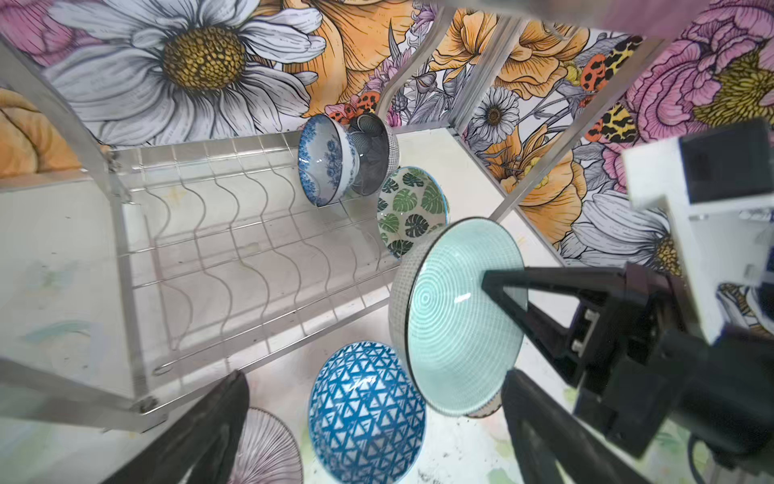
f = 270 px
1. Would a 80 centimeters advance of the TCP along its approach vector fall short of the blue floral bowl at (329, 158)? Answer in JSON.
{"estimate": false}
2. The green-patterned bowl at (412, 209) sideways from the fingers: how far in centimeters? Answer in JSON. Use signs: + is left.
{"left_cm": -5.8}
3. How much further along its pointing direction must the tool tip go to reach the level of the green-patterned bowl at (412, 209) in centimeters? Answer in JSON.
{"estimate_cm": 32.4}
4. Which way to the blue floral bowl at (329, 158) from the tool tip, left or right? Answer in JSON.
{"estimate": "left"}
